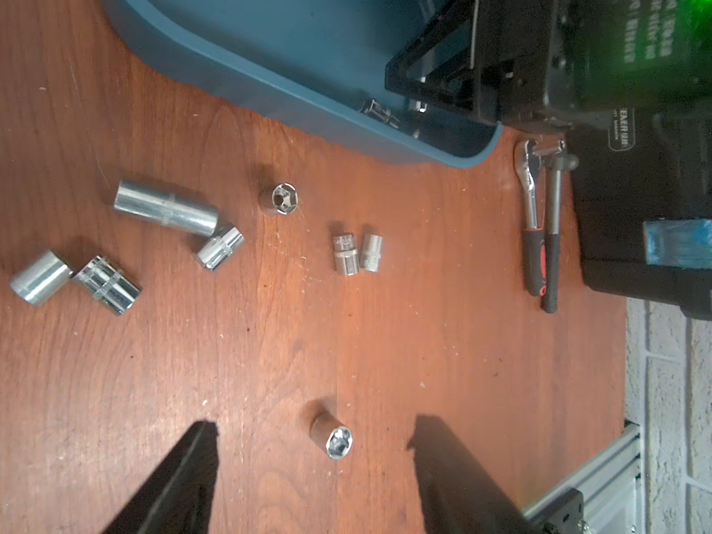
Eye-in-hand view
(1) What lateral offset do the fingertips have to make up to be aligned with the hammer at pixel 553,234?
Solution: Right 25.4 centimetres
(2) What's the horizontal offset of the ratchet at pixel 529,203 from the tool tip in this view?
Solution: Right 21.8 centimetres
(3) Please estimate how far the ratchet at pixel 529,203 lies ahead of the gripper tips along its pointing axis.
Solution: ~27.1 centimetres
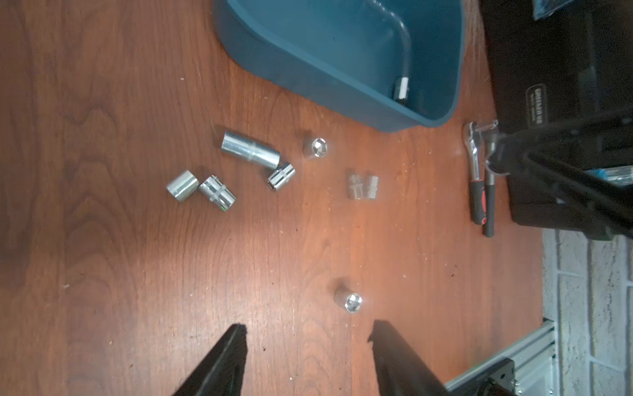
(4) What lateral offset do the fingertips have to make up to be aligned with the upright socket at pixel 351,302?
Solution: Right 4.0 centimetres
(5) Please estimate how far the upright socket at pixel 351,302 lies ahead of the gripper tips along its pointing axis.
Solution: ~9.9 centimetres
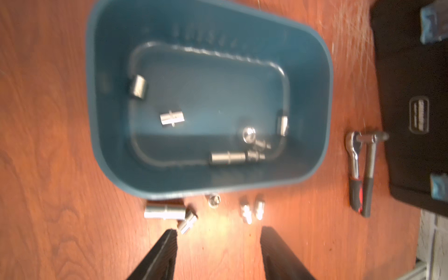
(6) What lateral offset do the fingertips have to make up to be aligned with the ratchet wrench at pixel 355,169?
Solution: Right 25.9 centimetres
(7) Please estimate how far the ratchet wrench at pixel 355,169 lies ahead of the gripper tips along its pointing axis.
Solution: ~18.5 centimetres
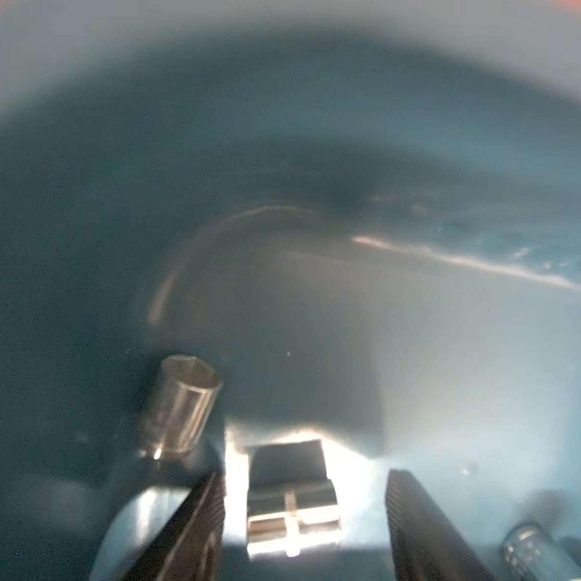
(8) What lateral offset do the fingertips have to make up to be aligned with the short knurled steel socket at pixel 293,518?
Solution: Left 0.5 centimetres
